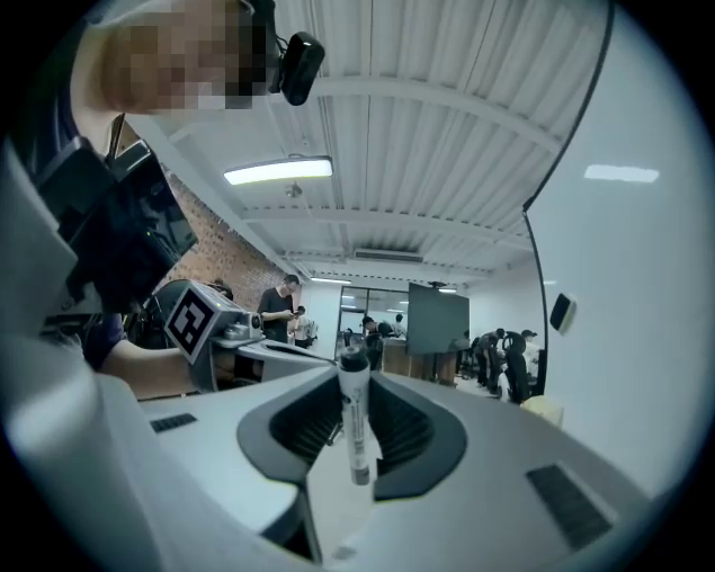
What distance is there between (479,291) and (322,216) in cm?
481.8

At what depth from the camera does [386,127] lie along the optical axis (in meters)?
1.228

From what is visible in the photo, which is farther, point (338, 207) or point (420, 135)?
point (338, 207)

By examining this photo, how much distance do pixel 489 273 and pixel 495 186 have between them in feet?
10.344

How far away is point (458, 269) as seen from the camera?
4.062 m

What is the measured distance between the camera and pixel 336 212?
246.9 centimetres

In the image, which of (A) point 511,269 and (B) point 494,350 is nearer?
(B) point 494,350

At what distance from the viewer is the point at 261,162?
4.163 ft

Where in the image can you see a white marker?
(354, 416)

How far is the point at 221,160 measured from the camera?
59.00 inches

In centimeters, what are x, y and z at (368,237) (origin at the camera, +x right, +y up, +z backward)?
(21.9, 95.4, -322.9)

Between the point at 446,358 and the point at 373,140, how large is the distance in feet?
8.918

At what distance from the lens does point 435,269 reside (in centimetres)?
408.0

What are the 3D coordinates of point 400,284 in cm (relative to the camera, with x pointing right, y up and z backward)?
(117.5, 4.5, -458.9)

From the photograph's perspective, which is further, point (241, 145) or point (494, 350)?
point (494, 350)

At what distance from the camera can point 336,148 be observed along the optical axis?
4.887 ft

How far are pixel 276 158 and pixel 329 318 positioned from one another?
3997 mm

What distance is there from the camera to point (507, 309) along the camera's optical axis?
3342 millimetres
